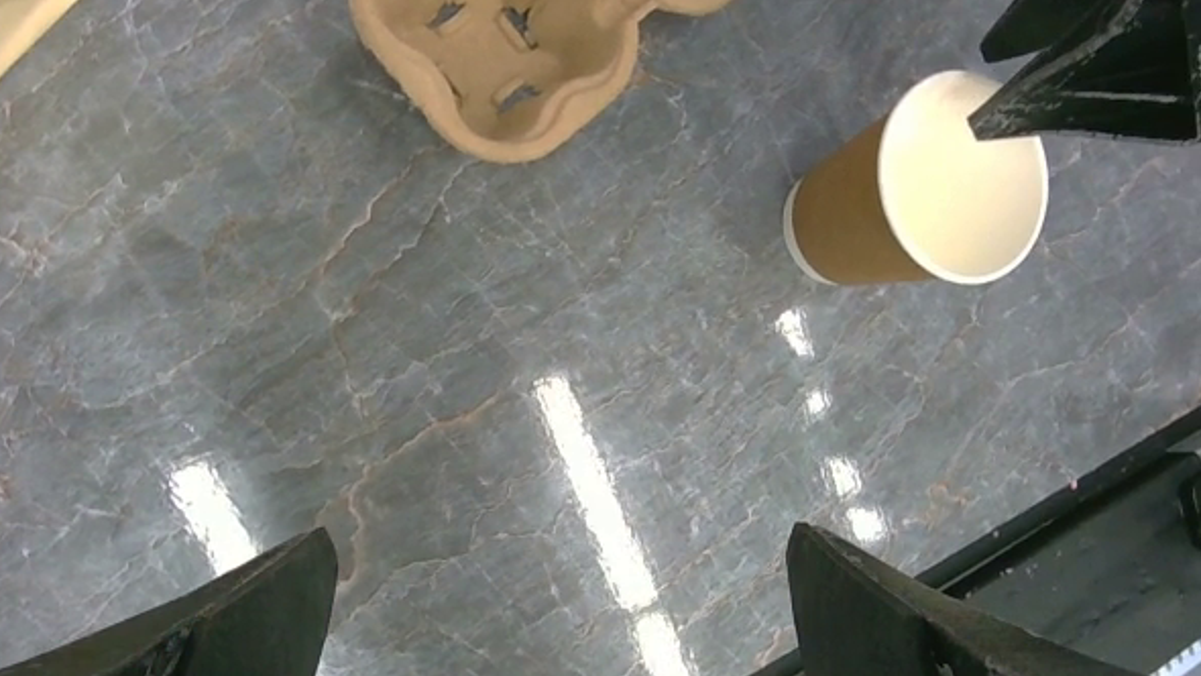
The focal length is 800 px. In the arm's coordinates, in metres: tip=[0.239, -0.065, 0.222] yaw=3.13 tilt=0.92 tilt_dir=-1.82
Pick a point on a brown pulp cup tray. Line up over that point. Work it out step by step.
Brown pulp cup tray: at (507, 47)
Where the gripper would land: (424, 491)
Error right in the picture ~ 0.037 m
Error up in the picture ~ 0.199 m
Picture right, in the arm's axes = (cos(yaw), sin(yaw)) = (cos(3.13), sin(3.13)) = (-1.000, 0.012)
Picture up, in the arm's axes = (-sin(yaw), cos(yaw)) = (-0.012, -1.000)
Move = error right * picture right + error up * picture up = 0.037 * (-1.000, 0.012) + 0.199 * (-0.012, -1.000) = (-0.039, -0.199) m
Target = tip + move = (0.239, -0.065) + (-0.039, -0.199) = (0.200, -0.264) m
Distance to move = sqrt((-0.039)**2 + (-0.199)**2) = 0.203 m
Lined up before moving (within 0.02 m)? 0.203 >= 0.02, so no
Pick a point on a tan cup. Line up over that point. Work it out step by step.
Tan cup: at (919, 200)
Where the gripper would land: (424, 491)
Error right in the picture ~ 0.191 m
Error up in the picture ~ 0.120 m
Picture right, in the arm's axes = (cos(yaw), sin(yaw)) = (cos(3.13), sin(3.13)) = (-1.000, 0.012)
Picture up, in the arm's axes = (-sin(yaw), cos(yaw)) = (-0.012, -1.000)
Move = error right * picture right + error up * picture up = 0.191 * (-1.000, 0.012) + 0.120 * (-0.012, -1.000) = (-0.192, -0.118) m
Target = tip + move = (0.239, -0.065) + (-0.192, -0.118) = (0.047, -0.183) m
Distance to move = sqrt((-0.192)**2 + (-0.118)**2) = 0.225 m
Lined up before moving (within 0.02 m)? 0.225 >= 0.02, so no
